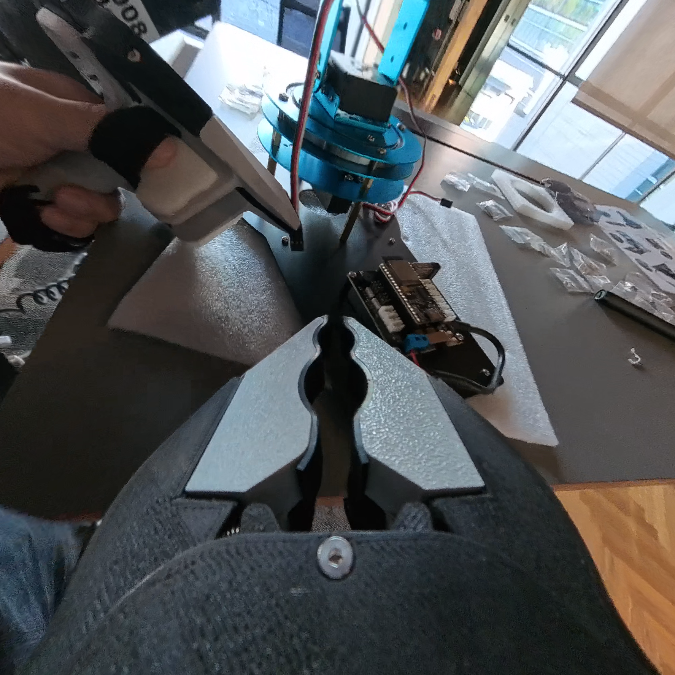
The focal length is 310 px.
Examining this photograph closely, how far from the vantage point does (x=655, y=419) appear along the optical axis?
0.27 meters

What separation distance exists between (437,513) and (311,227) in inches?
9.13

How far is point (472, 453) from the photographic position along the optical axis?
0.232 feet

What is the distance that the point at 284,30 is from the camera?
6.082ft

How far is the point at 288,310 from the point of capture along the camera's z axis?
0.20 meters

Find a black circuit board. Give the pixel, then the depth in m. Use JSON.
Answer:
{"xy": [406, 303], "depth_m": 0.186}

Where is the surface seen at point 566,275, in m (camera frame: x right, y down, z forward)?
(0.297, -0.079, 0.396)

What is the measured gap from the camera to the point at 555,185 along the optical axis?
1.932ft

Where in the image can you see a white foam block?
(529, 200)

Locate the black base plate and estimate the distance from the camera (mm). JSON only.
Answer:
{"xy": [312, 280], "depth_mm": 215}

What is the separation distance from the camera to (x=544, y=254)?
1.380ft

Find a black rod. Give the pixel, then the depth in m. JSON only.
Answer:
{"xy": [647, 323], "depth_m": 0.384}

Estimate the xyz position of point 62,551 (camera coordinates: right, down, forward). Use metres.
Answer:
(-0.198, 0.155, 0.220)

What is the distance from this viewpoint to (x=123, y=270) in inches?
7.09

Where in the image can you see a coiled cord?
(43, 295)

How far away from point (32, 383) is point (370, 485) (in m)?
0.15

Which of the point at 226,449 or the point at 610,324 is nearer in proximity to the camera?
the point at 226,449

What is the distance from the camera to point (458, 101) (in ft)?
9.90

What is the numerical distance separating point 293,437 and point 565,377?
283mm

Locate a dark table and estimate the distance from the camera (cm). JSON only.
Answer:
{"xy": [592, 406], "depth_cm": 25.4}

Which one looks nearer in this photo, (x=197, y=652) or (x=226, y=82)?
(x=197, y=652)

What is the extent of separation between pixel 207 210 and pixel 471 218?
33.6cm
